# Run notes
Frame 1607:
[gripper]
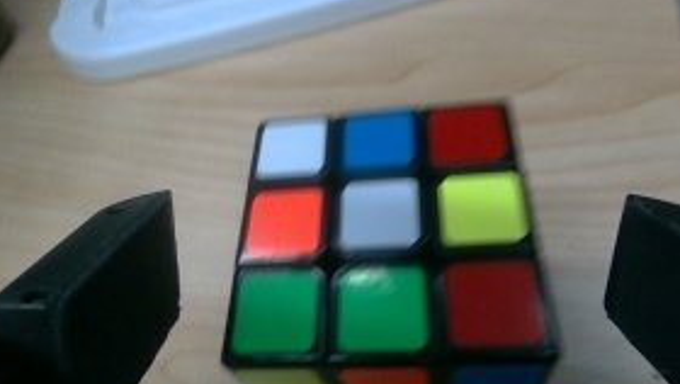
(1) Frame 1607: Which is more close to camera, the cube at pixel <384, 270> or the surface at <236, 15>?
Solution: The cube at pixel <384, 270> is nearer.
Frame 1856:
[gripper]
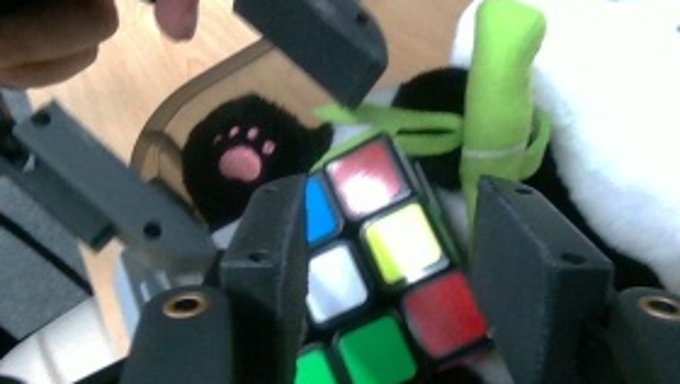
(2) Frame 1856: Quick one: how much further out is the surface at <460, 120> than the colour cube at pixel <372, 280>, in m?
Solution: by 0.025 m
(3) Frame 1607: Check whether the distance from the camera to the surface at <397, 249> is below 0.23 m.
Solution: Yes
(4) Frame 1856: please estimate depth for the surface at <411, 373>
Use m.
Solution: I'd say 0.128 m.
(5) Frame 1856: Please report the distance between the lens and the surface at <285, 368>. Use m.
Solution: Its depth is about 0.076 m.
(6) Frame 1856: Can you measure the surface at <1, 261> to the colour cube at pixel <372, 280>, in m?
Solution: Around 1.193 m.
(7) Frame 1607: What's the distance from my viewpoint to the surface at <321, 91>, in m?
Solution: 0.204 m or so.
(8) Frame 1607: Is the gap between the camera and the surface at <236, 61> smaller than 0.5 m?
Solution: Yes
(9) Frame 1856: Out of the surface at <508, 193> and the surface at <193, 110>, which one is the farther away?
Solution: the surface at <193, 110>
